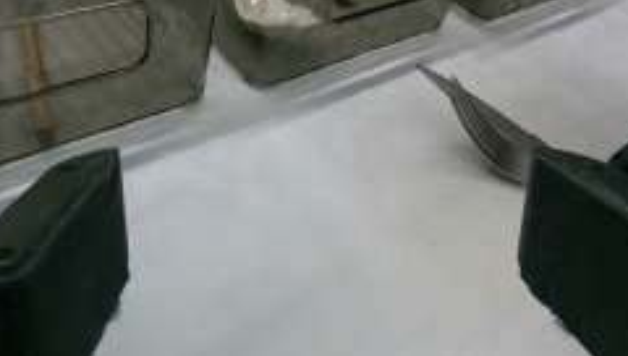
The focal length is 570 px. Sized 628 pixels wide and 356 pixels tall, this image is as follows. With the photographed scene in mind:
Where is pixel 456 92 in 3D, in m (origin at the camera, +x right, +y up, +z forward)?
(0.077, 0.047, 0.312)

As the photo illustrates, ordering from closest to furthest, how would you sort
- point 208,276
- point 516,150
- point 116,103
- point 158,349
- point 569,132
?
1. point 158,349
2. point 208,276
3. point 116,103
4. point 516,150
5. point 569,132

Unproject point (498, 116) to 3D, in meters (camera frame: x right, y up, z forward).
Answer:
(0.097, 0.033, 0.305)

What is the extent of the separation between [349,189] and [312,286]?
5.3 cm

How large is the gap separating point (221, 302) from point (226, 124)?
9.0cm

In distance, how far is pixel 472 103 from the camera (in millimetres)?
308

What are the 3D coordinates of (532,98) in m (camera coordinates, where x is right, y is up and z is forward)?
(0.124, 0.046, 0.330)

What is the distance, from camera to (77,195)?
0.264ft

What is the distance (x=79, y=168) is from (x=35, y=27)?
0.657ft

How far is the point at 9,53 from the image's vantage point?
24.3 cm

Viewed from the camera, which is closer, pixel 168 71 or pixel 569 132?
pixel 168 71

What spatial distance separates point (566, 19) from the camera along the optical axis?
410 mm

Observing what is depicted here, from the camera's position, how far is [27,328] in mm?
66

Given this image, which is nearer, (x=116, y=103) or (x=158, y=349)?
(x=158, y=349)

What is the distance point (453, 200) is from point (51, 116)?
171 millimetres

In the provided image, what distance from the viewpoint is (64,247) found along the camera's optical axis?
0.074 m

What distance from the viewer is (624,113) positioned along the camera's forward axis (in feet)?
1.119

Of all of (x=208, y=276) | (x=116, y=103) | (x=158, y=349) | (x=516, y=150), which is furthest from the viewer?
(x=516, y=150)

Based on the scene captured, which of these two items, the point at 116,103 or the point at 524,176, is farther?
the point at 524,176

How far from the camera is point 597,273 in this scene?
8.3 centimetres

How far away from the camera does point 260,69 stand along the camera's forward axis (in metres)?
0.270

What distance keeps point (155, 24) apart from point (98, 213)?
143 mm

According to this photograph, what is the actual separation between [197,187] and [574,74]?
0.257 meters
